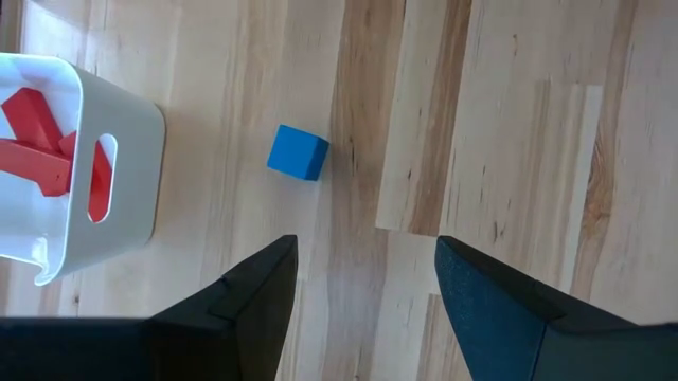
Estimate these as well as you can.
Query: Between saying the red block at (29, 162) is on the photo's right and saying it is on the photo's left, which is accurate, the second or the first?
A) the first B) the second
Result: B
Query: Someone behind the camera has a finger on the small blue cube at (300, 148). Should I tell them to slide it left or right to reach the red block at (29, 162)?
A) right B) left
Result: B
